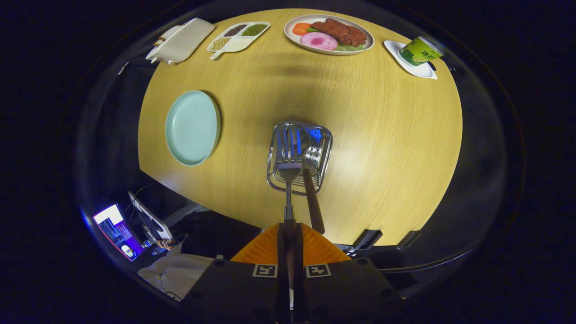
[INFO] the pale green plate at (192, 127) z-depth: 0.303 m
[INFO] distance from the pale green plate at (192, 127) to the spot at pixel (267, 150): 0.222 m
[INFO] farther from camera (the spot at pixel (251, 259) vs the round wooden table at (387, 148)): the round wooden table at (387, 148)
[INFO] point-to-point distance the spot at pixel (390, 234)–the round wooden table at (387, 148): 0.293 m
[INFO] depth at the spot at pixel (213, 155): 0.321 m
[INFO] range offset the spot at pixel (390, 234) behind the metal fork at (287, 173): 0.160 m
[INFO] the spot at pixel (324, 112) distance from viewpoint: 0.251 m
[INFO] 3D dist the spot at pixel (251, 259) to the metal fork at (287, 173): 0.104 m
